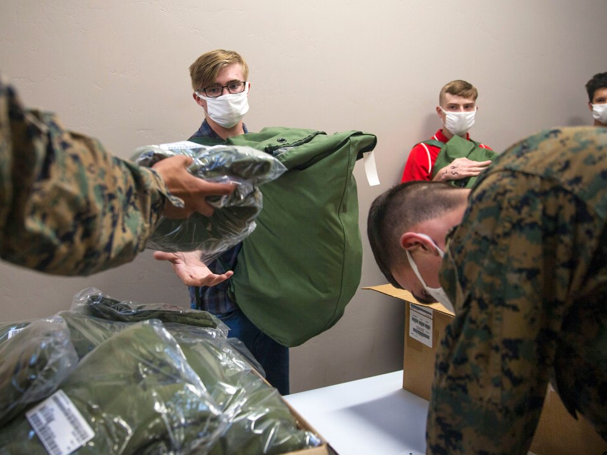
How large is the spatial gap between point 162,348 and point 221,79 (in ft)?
4.07

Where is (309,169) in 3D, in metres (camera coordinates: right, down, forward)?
(0.01, -0.15, 1.21)

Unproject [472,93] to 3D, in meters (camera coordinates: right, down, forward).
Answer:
(0.89, -0.71, 2.56)

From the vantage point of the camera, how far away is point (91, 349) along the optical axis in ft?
2.54

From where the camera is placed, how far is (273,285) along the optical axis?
1.32 metres

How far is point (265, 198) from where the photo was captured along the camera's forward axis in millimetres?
1280

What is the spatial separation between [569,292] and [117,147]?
69.3 inches

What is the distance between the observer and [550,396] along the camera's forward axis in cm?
107

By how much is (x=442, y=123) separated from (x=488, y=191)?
2213mm

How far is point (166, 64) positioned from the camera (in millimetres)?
2000

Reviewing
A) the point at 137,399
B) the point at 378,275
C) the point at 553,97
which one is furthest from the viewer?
the point at 553,97

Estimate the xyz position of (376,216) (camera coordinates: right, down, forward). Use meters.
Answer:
(0.16, -0.02, 1.03)

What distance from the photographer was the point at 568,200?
635 millimetres

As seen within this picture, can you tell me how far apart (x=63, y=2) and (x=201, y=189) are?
1.49 meters

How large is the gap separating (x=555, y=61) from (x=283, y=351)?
2755 mm

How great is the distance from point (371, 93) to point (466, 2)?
2.82 ft

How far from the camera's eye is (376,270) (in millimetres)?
2643

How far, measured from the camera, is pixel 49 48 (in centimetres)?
181

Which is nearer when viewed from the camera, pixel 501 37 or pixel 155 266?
pixel 155 266

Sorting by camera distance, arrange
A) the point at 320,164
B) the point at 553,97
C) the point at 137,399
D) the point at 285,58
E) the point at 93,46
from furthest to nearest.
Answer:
1. the point at 553,97
2. the point at 285,58
3. the point at 93,46
4. the point at 320,164
5. the point at 137,399

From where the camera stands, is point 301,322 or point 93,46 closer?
point 301,322

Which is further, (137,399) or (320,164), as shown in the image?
(320,164)

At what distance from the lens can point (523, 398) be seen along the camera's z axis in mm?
661
